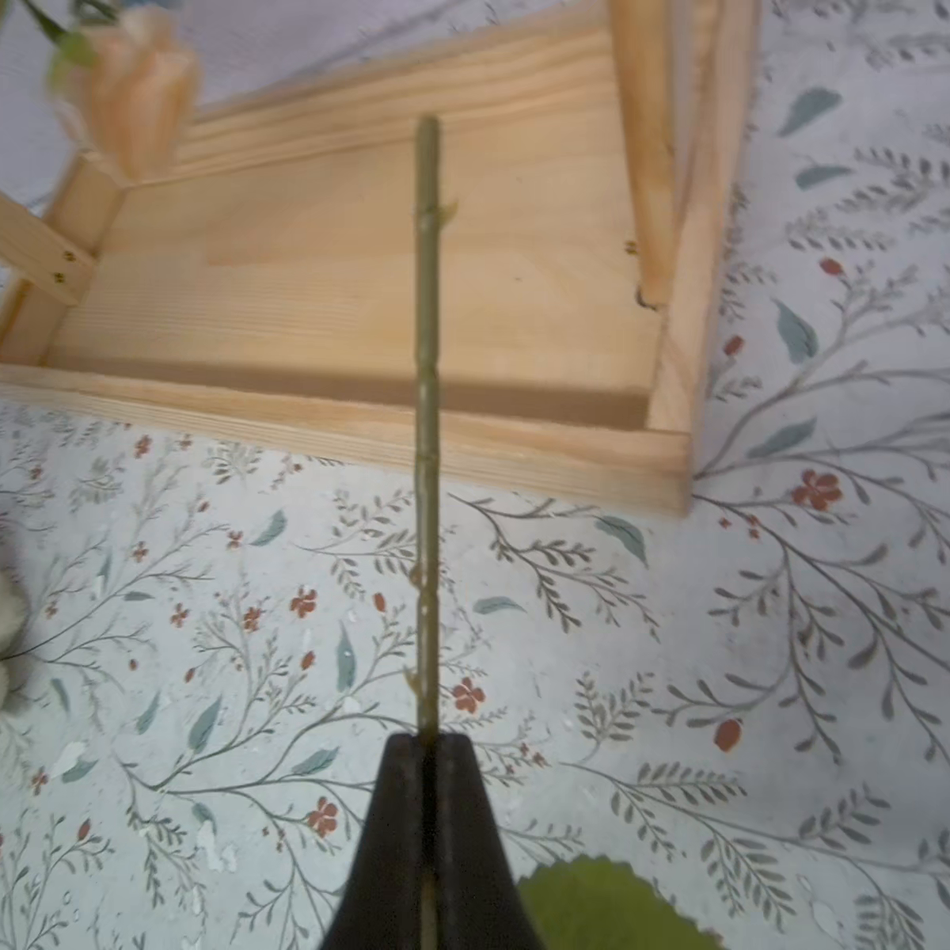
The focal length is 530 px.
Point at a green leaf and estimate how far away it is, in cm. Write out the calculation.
Position in the image: (800, 341)
Endpoints: (784, 304), (808, 358)
Size in pixels = √((808 − 784)² + (358 − 304)²) = 59 px
Physical size ≈ 2.5 cm
Distance from the camera = focal length × physical size ÷ size in pixels = 530 × 2.5 ÷ 59 = 22.5 cm
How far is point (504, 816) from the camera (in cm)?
21.8
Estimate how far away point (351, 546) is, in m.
0.292
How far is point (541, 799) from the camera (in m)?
0.214
